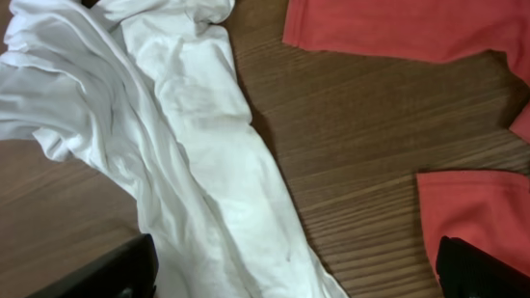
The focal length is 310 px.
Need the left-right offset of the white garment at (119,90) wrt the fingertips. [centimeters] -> Best guess: 18.9 centimeters left.
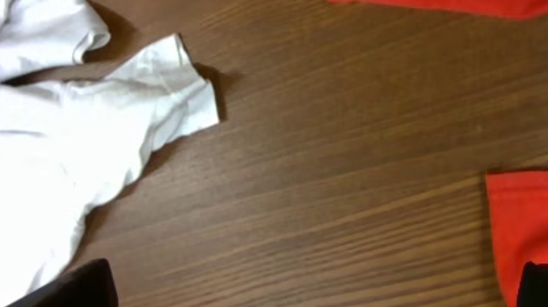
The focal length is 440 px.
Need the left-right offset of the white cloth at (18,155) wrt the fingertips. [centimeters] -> Best guess: 24.4 centimeters left.
